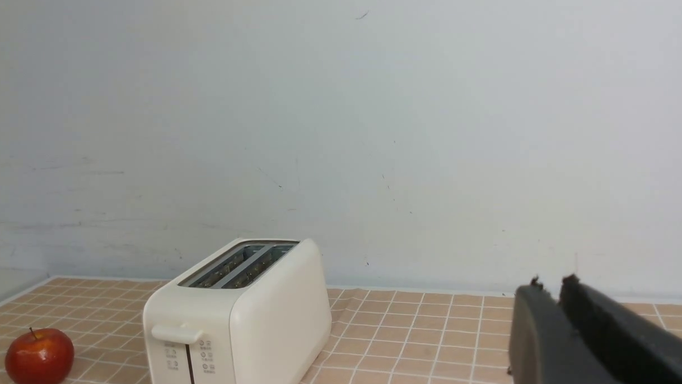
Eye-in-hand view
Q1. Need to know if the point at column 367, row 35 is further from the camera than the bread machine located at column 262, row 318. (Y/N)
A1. Y

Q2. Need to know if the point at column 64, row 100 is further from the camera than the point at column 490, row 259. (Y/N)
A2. Y

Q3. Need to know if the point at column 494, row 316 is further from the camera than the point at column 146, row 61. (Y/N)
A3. N

